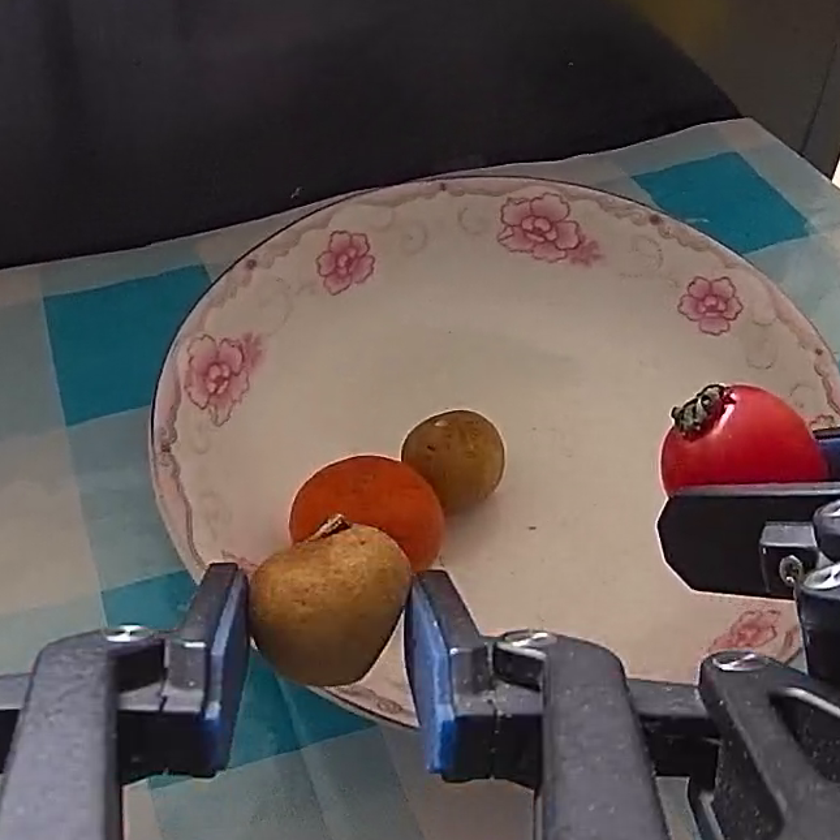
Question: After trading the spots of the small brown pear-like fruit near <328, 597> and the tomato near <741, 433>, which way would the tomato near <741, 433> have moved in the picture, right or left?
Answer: left

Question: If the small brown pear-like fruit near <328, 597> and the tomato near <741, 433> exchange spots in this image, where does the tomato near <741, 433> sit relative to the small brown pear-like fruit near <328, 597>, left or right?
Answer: left

